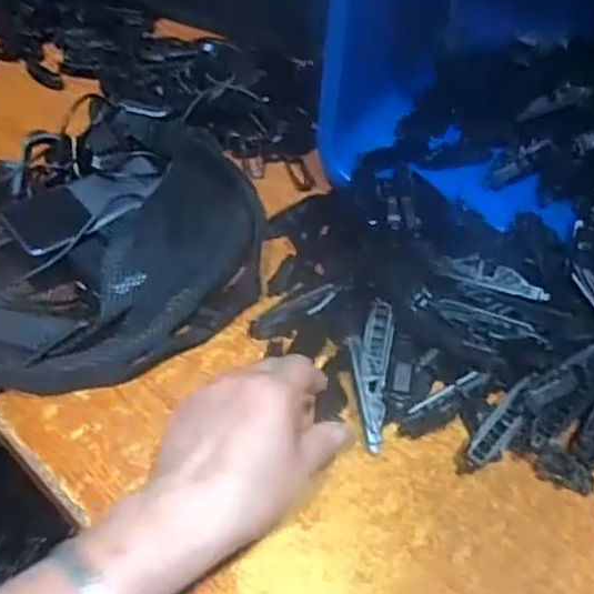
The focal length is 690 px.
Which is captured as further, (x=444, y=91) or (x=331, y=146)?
(x=444, y=91)

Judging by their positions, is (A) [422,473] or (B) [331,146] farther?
(B) [331,146]

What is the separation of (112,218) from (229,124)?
0.697 ft

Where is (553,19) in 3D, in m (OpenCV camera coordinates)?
(0.280, -0.303, 0.745)

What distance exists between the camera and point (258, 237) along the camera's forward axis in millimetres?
549

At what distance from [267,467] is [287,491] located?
0.051ft

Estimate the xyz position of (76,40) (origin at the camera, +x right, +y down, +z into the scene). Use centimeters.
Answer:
(-26.2, -30.4, 81.7)

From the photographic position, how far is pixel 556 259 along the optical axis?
20.07 inches

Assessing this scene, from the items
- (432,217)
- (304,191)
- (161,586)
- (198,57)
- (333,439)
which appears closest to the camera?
(161,586)

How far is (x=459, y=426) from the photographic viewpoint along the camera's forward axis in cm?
47.8

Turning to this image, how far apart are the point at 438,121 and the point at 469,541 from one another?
451 mm

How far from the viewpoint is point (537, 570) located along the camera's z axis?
40.7cm

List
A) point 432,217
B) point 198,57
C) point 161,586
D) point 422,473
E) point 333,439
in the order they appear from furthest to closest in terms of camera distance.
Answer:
1. point 198,57
2. point 432,217
3. point 422,473
4. point 333,439
5. point 161,586

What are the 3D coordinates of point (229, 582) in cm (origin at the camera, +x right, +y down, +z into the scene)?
(-3.9, 16.3, 39.2)

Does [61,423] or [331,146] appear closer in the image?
[61,423]

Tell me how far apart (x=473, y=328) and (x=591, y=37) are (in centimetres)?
42.6

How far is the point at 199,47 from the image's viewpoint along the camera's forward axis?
0.77 metres

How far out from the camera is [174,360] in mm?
505

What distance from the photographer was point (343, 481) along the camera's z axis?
1.449 feet

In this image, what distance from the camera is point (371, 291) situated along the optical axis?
0.53 metres

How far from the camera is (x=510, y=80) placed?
744 mm

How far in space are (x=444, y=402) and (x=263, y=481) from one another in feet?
0.55

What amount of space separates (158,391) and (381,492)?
0.17 m
